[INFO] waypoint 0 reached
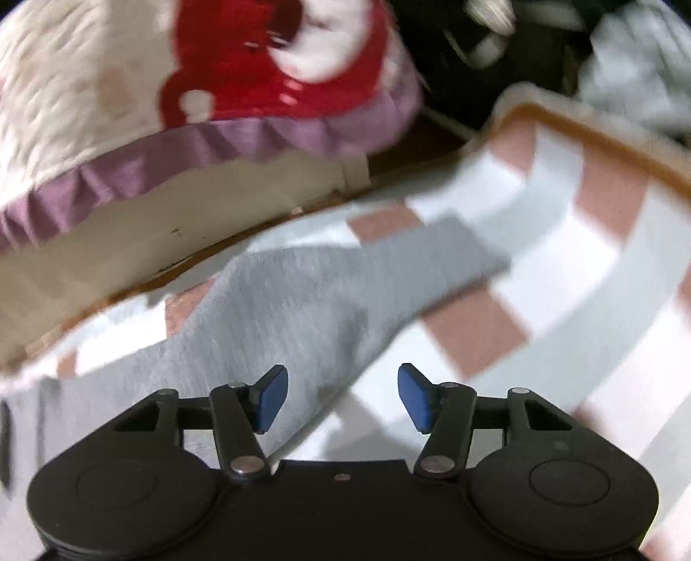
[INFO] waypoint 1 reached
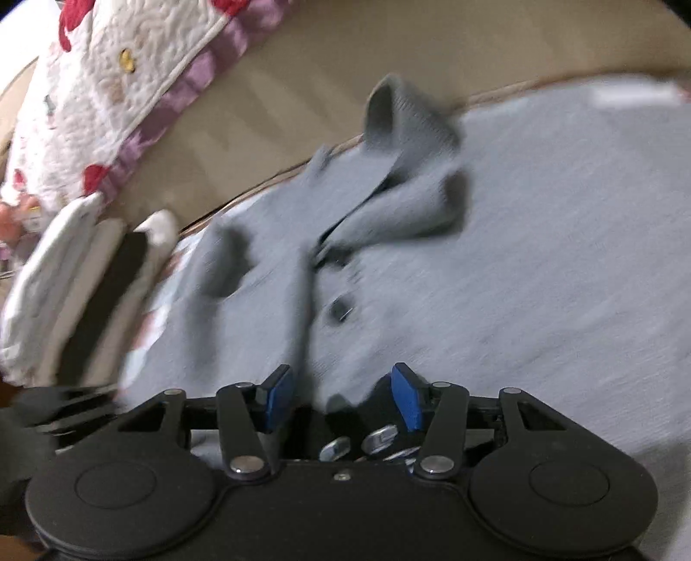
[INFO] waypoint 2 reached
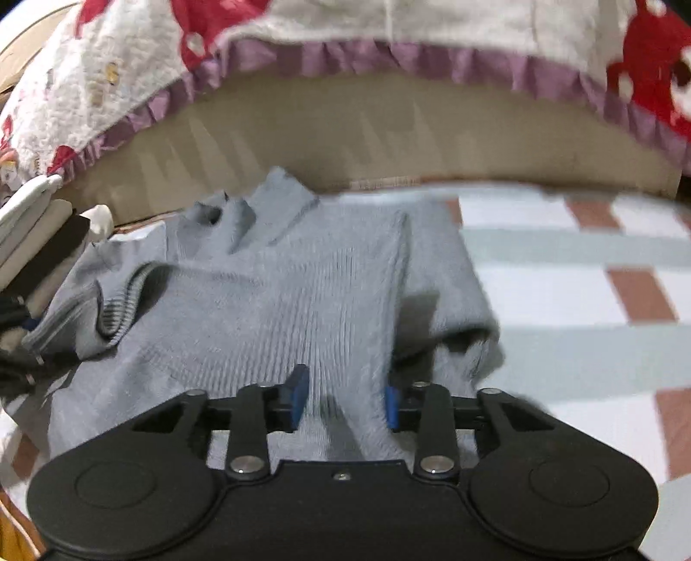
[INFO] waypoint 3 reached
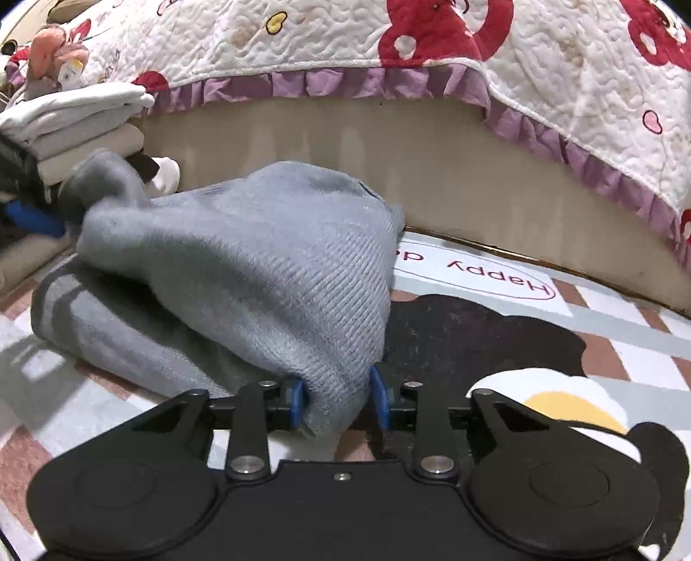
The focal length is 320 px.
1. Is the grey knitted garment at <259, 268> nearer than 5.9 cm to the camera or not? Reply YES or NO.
NO
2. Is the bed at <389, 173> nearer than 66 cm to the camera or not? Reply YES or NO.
YES
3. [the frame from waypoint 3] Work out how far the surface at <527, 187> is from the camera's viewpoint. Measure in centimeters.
39
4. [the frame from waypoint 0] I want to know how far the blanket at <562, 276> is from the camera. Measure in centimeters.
23
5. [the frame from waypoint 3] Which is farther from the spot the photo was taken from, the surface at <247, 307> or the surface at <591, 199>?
surface at <591, 199>
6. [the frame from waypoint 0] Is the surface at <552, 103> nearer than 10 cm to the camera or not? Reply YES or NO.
NO
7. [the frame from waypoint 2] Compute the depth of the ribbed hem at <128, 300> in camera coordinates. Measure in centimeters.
25
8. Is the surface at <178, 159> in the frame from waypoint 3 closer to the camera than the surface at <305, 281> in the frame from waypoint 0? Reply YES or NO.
NO
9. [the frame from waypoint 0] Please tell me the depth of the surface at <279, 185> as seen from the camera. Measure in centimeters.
33
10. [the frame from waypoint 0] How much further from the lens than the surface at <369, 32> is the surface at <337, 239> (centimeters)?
11
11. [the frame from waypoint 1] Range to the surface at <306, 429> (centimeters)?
18
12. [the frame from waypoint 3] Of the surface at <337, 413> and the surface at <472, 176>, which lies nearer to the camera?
surface at <337, 413>
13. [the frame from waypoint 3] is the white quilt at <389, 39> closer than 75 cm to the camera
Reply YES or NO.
YES
